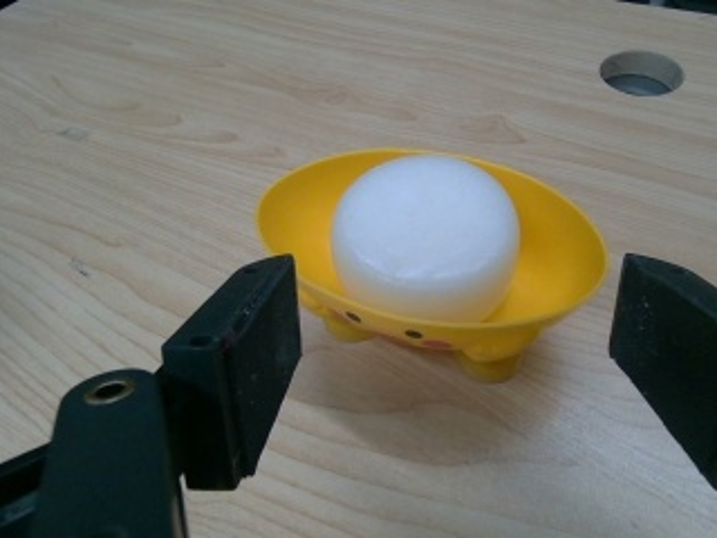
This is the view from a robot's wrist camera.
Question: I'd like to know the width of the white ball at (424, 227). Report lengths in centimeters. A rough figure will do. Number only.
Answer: 6

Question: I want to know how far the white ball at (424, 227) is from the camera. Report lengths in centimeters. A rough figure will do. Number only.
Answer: 16

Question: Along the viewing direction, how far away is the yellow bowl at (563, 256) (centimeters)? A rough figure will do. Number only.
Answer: 17

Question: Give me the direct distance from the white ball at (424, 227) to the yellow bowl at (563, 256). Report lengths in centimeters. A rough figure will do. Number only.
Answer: 5

